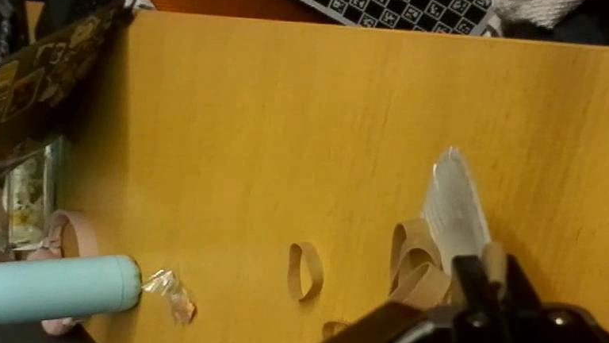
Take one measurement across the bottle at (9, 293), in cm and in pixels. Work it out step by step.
Physical size ≈ 6.5 cm
Opposite edges: (7, 262), (12, 322)
Size in the image = √((12 − 7)² + (322 − 262)²) = 60 px
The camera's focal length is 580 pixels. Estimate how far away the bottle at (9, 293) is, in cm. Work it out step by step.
Distance from the camera = focal length × physical size ÷ size in the image = 580 × 6.5 ÷ 60 = 62.8 cm
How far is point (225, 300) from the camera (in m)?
0.581
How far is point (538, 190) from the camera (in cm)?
33.4
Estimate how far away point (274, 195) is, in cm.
51.8
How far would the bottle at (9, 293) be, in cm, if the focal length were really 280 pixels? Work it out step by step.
Distance from the camera = focal length × physical size ÷ size in the image = 280 × 6.5 ÷ 60 = 30.3 cm
